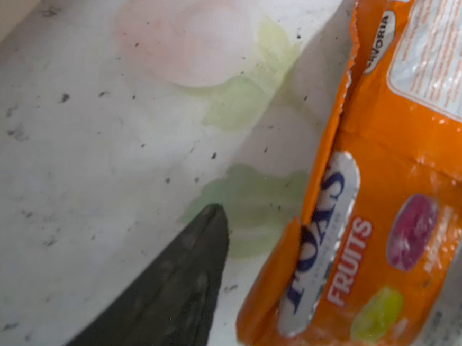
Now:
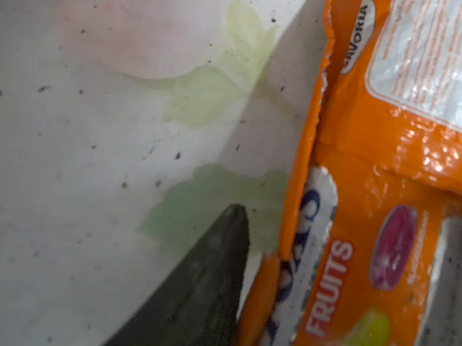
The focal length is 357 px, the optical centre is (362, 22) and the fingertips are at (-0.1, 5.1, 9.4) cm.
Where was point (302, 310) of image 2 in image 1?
[325, 279]
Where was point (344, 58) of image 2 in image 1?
[367, 60]
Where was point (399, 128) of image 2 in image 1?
[416, 121]
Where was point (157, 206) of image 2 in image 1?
[195, 199]
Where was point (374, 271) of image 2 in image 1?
[391, 250]
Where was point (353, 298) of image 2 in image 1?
[370, 272]
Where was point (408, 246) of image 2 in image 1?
[426, 235]
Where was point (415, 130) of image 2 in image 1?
[430, 123]
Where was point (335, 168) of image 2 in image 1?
[358, 154]
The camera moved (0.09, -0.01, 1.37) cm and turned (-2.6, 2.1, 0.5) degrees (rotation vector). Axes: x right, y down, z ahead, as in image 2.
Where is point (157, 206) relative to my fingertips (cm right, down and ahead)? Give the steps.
Same point in image 1: (195, 199)
Lens distortion: small
With the camera's turn undone = (195, 199) rotated by (2.6, -2.1, -0.5) degrees = (184, 184)
Parallax in x = 184 - 157 = 27 px
Pixels from centre = 184 - 362 = -178 px
Depth = (focal length · move right - pixels from centre · move ahead) / parallax = (357 · 0.09 - (-178) · 1.37) / 27 = (32.13 - (-243.86)) / 27 = 275.99 / 27 = 10.2 cm
Right of the camera ≈ -5.8 cm
Down from the camera ≈ 4.9 cm
Offset = (right, down, depth) - fingertips = (-5.8, 4.9, 10.2) - (-0.1, 5.1, 9.4) = (-5.7, -0.2, 0.8) cm
If I closed now, would that point be between the fingertips? no
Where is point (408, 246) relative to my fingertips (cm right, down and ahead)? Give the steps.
Same point in image 1: (426, 235)
Lens distortion: small
With the camera's turn undone = (426, 235) rotated by (2.6, -2.1, -0.5) degrees = (413, 212)
Parallax in y = 212 - 246 = -34 px
Pixels from centre = 212 - 22 = 190 px
Depth = (focal length · move down - pixels from centre · move ahead) / parallax = (357 · (-0.01) - 190 · 1.37) / (-34) = (-3.57 - 260.3) / (-34) = -263.87 / (-34) = 7.8 cm
Right of the camera ≈ 1.0 cm
Down from the camera ≈ 4.6 cm
Offset = (right, down, depth) - fingertips = (1.0, 4.6, 7.8) - (-0.1, 5.1, 9.4) = (1.1, -0.5, -1.6) cm
If I closed now, would that point be between the fingertips? maybe
